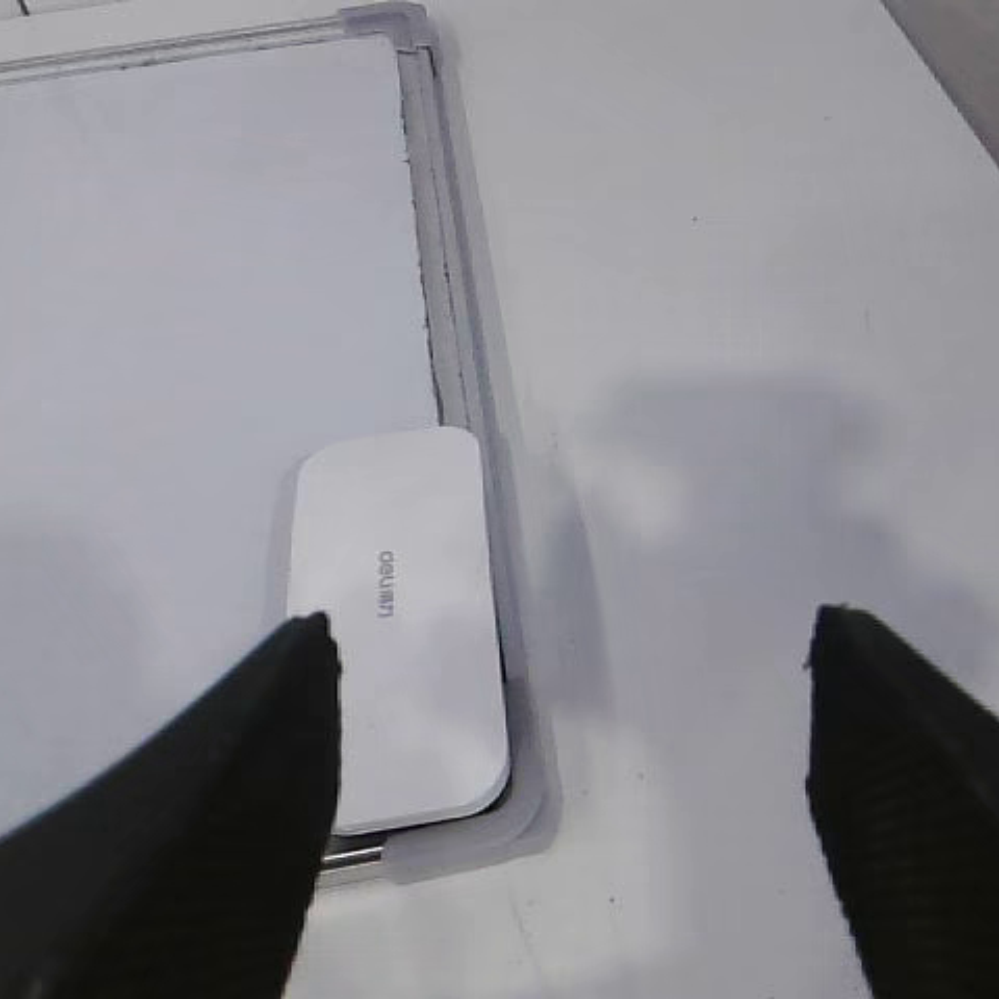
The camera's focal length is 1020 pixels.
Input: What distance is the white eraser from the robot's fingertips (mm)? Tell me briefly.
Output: It measures 185 mm.
